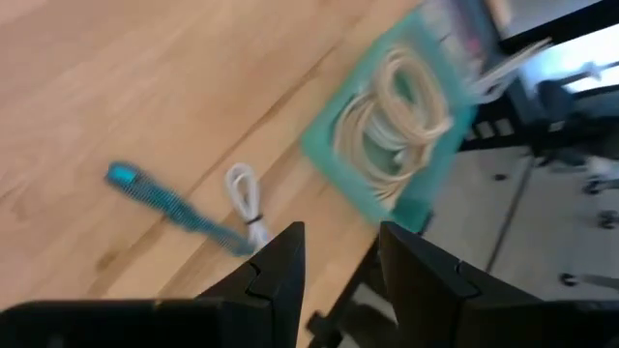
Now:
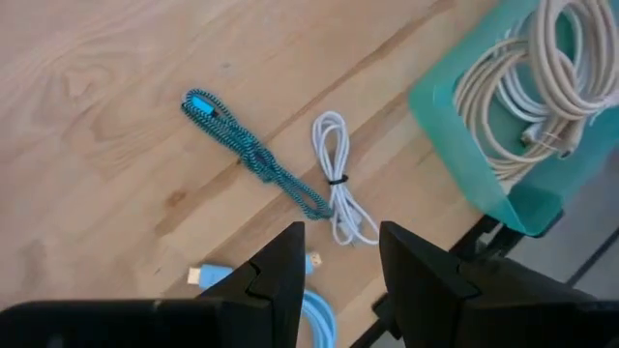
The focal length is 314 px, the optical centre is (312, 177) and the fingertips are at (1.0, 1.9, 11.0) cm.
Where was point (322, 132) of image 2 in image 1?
[234, 182]
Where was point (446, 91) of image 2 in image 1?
[323, 136]
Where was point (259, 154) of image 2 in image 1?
[180, 209]
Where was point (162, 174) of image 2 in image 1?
[90, 241]
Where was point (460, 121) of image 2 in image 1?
[343, 157]
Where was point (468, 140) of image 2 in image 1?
[352, 171]
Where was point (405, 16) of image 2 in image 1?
[285, 86]
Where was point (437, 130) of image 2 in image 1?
[327, 167]
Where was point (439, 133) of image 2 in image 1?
[329, 169]
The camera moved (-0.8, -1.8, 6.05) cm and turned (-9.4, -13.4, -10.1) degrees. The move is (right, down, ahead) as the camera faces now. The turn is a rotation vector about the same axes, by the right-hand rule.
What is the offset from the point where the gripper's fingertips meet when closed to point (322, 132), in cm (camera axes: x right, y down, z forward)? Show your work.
Same point in image 1: (234, 182)
Lens distortion: small
Without the rotation = (234, 182) rotated by (9.4, 13.4, 10.1) degrees = (313, 124)
Disparity in x = 313 - 322 = -9 px, too small to triangulate
Depth by eye ~ 27.2 cm
Right of the camera = (x - centre x) * depth / focal length = (322 - 312) * 27.2 / 314 = 0.9 cm
Down from the camera = (y - centre y) * depth / focal length = (132 - 177) * 27.2 / 314 = -3.9 cm
From the fingertips = (right, down, depth) - fingertips = (0.9, -3.9, 27.2) - (1.0, 1.9, 11.0) = (-0.1, -5.8, 16.2) cm
Would closing now pinch that exact spot? no
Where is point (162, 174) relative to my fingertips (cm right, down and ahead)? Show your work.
Same point in image 1: (90, 241)
Lens distortion: small, but there's too little parallax to triangulate reliably
Depth by eye ~ 24.2 cm
Right of the camera = (x - centre x) * depth / focal length = (162 - 312) * 24.2 / 314 = -11.6 cm
Down from the camera = (y - centre y) * depth / focal length = (174 - 177) * 24.2 / 314 = -0.2 cm
From the fingertips = (right, down, depth) - fingertips = (-11.6, -0.2, 24.2) - (1.0, 1.9, 11.0) = (-12.6, -2.1, 13.2) cm
Would closing now pinch that exact spot? no
